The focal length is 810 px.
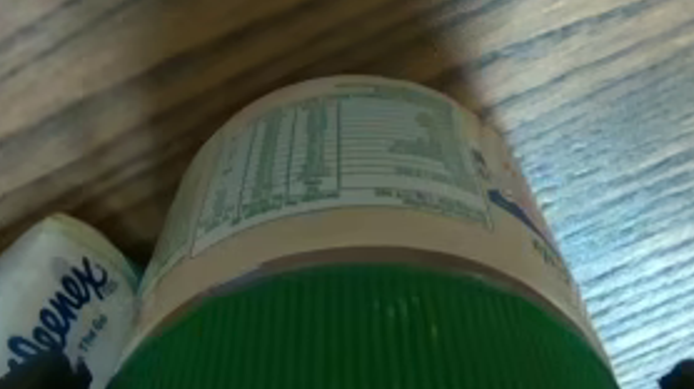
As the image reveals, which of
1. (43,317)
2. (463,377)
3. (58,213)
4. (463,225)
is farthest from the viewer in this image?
(58,213)

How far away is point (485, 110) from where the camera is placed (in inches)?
5.83

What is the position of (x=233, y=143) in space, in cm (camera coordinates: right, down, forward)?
(-1.7, -0.8, 12.6)

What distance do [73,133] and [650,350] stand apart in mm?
126

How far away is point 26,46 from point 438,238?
87mm

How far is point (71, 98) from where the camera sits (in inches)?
5.74

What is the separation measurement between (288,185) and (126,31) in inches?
2.16

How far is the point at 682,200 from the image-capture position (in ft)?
0.52

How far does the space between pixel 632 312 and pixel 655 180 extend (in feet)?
0.10

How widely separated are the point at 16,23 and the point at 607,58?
0.342ft

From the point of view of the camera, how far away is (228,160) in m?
0.12

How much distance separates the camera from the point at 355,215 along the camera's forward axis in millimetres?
95

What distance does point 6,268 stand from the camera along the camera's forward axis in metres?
0.14

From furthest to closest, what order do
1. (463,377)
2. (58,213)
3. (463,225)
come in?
(58,213) → (463,225) → (463,377)

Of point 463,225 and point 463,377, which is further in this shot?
point 463,225

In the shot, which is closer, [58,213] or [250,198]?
[250,198]

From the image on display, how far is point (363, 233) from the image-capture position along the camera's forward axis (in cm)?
9.2

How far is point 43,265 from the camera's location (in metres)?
0.14

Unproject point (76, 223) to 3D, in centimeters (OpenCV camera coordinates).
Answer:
(-4.9, 0.5, 15.3)

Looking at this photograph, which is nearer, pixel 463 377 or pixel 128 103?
pixel 463 377

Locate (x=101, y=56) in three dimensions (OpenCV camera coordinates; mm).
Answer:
(-43, -24, 142)

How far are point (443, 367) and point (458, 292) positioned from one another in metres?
0.01

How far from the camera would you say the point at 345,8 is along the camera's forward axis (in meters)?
0.14
